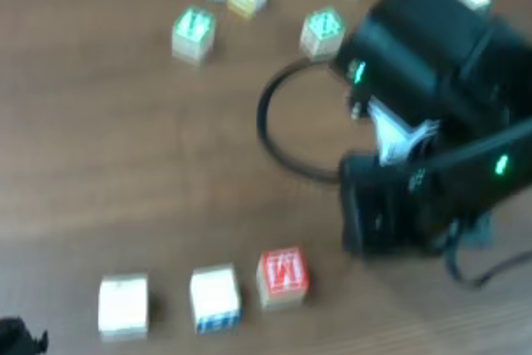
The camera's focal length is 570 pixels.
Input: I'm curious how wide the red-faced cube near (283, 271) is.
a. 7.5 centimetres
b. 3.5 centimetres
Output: b
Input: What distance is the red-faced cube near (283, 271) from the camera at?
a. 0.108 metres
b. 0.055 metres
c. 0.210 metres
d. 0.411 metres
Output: d
